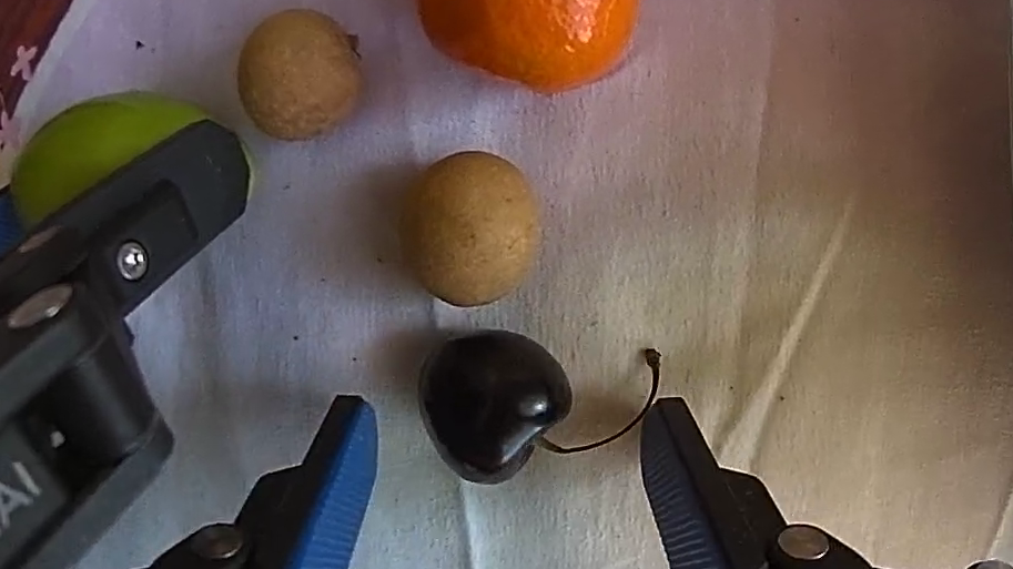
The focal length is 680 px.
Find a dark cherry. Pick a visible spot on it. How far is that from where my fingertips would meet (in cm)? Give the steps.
Where the fingertips would meet: at (508, 420), depth: about 12.9 cm
Dark cherry: at (487, 389), depth: about 11.5 cm
Forward = object depth - fingertip depth = 11.5 - 12.9 = -1.4 cm
Right of the fingertips: about -0.4 cm
Down from the fingertips: about -1.0 cm
Straight-line distance = sqrt(forward^2 + right^2 + down^2) = sqrt((-1.4)^2 + (-0.4)^2 + (-1.0)^2) = 1.8 cm
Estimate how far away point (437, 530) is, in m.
0.133
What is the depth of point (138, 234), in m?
0.086
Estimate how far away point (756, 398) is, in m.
0.124
